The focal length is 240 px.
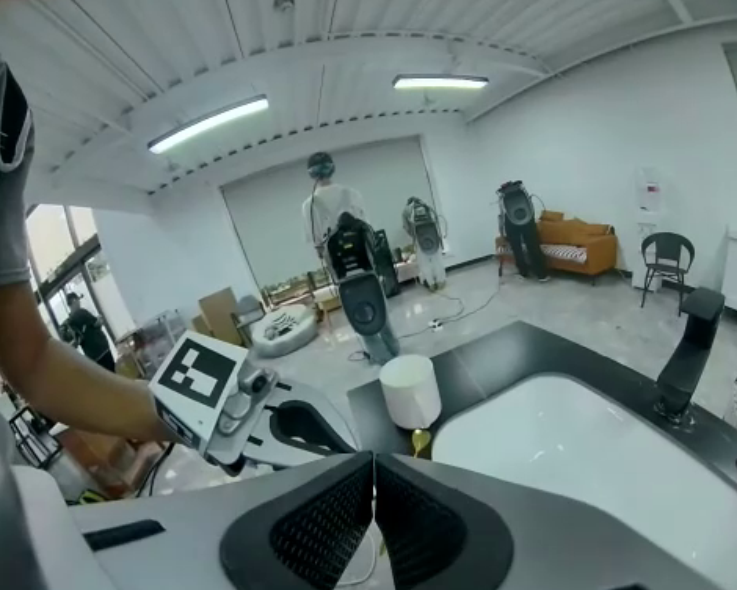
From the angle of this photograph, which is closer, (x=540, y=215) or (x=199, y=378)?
(x=199, y=378)

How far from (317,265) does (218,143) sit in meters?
2.268

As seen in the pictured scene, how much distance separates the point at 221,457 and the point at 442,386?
1.227 ft

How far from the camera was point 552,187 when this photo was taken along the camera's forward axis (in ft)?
9.340

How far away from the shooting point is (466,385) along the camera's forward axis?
1.290ft

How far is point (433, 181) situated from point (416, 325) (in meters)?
2.809

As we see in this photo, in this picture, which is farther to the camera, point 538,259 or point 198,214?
point 198,214

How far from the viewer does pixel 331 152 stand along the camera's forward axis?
3582mm

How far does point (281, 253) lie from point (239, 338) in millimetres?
1468

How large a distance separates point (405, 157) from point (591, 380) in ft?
14.244

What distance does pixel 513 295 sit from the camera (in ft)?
8.160

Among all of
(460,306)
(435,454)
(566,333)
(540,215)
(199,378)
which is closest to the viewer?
(199,378)

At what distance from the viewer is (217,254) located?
3.368m

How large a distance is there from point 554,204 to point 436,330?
109.94 inches

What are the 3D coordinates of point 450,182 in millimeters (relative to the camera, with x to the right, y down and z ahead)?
(1428, -2021, 3983)

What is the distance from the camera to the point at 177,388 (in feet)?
0.493

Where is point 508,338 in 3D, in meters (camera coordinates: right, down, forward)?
(0.327, 0.092, 0.494)

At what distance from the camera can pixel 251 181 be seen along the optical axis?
11.149ft

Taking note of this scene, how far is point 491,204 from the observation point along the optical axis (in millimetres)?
4178

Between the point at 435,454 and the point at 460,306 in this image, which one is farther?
the point at 460,306

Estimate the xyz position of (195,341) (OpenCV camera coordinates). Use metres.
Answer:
(-0.158, 0.037, 0.186)

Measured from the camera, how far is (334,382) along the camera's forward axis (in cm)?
182.2

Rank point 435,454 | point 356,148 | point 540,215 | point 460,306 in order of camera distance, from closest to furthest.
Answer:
1. point 435,454
2. point 460,306
3. point 540,215
4. point 356,148
